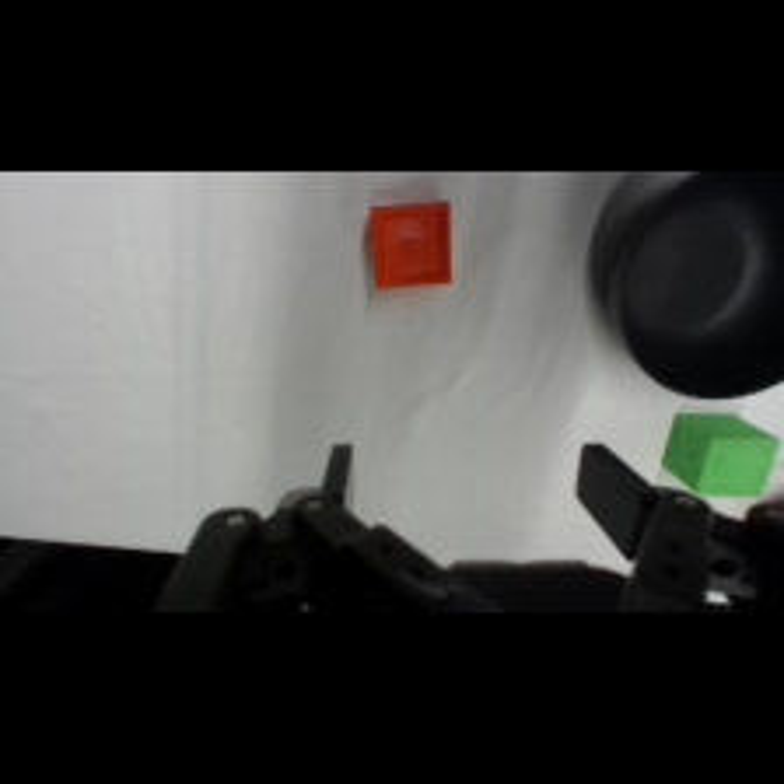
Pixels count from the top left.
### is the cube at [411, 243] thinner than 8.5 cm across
Yep

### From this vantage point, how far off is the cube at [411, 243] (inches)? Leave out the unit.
11.8

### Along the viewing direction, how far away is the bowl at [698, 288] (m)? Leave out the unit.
0.355

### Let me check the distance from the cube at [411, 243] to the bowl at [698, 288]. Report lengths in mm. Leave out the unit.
250

